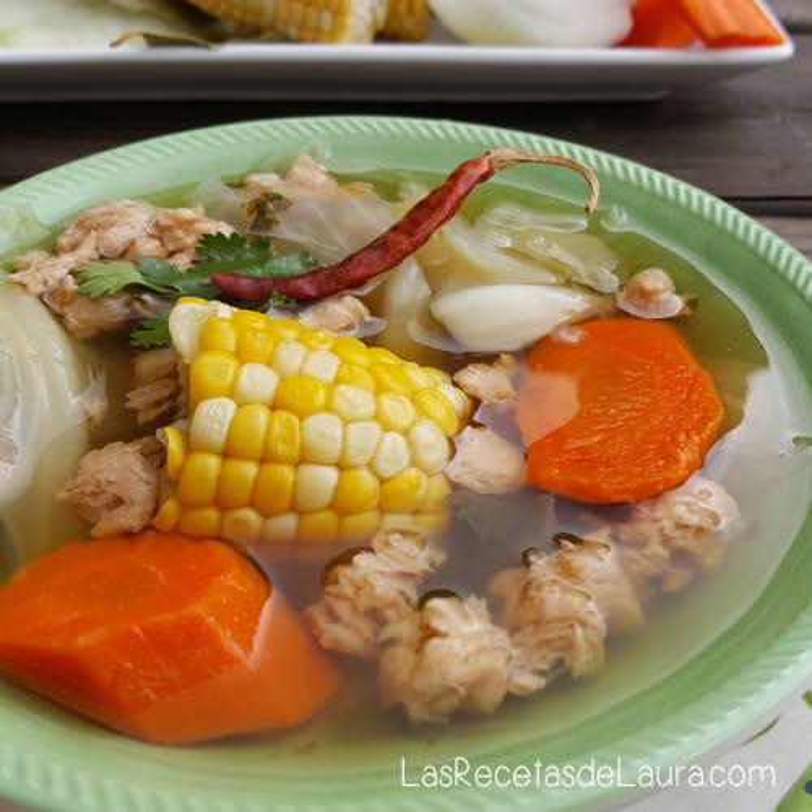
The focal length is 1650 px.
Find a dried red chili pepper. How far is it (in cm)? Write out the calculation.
Position in the image: (397, 234)
Opposite edges: (228, 296), (572, 159)
Apparent size = sqrt((572 - 228)^2 + (296 - 159)^2) = 370 px
Real size: about 7.5 cm
Depth = focal length * real size / apparent size = 1650 * 7.5 / 370 = 33.4 cm
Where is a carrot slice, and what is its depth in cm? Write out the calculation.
Position in the image: (616, 411)
Opposite edges: (522, 436), (713, 387)
Apparent size = sqrt((713 - 522)^2 + (436 - 387)^2) = 197 px
Real size: about 3.8 cm
Depth = focal length * real size / apparent size = 1650 * 3.8 / 197 = 31.8 cm
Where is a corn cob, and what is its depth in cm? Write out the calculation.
Position in the image: (304, 432)
Opposite edges: (190, 410), (447, 458)
Apparent size = sqrt((447 - 190)^2 + (458 - 410)^2) = 261 px
Real size: about 4.7 cm
Depth = focal length * real size / apparent size = 1650 * 4.7 / 261 = 29.7 cm
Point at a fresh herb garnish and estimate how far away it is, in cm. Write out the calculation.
Position in the image: (190, 278)
Opposite edges: (83, 294), (304, 252)
Apparent size = sqrt((304 - 83)^2 + (294 - 252)^2) = 225 px
Real size: about 4.6 cm
Depth = focal length * real size / apparent size = 1650 * 4.6 / 225 = 33.7 cm
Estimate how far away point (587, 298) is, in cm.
34.8
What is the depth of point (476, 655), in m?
0.277
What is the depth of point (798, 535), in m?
0.295
